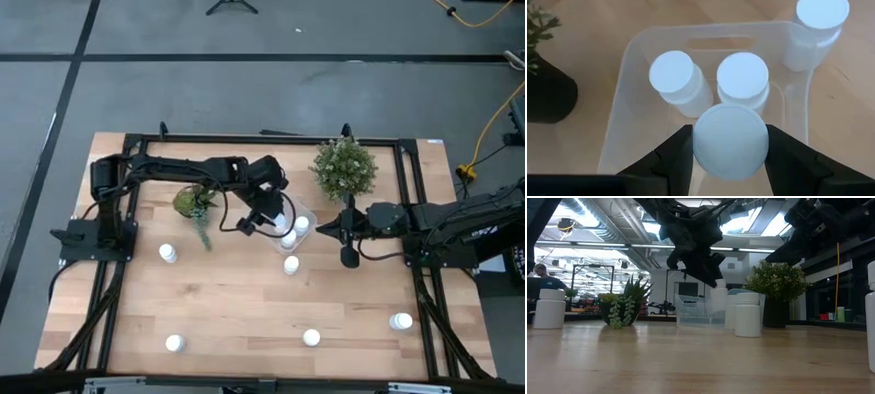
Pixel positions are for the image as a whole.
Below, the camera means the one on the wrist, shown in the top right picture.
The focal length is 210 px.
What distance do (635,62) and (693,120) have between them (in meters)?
0.105

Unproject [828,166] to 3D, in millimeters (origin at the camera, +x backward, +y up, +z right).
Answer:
(-63, -21, 39)

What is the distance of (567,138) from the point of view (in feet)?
0.806

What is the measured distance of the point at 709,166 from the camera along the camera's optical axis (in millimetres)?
94

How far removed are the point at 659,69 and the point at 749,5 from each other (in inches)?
5.97

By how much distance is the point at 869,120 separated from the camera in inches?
7.14

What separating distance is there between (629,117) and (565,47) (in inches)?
6.09

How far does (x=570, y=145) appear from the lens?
0.794 ft

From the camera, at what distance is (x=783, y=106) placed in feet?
0.661

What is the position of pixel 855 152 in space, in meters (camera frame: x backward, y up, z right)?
(-0.176, -0.047, 0.133)

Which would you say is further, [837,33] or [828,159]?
[837,33]

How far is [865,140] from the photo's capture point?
177mm

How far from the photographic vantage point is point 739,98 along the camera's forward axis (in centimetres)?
14.2

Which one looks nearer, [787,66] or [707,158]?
[707,158]

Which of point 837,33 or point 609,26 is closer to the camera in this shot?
point 837,33

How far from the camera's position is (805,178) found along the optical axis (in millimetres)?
64

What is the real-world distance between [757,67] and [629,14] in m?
0.216
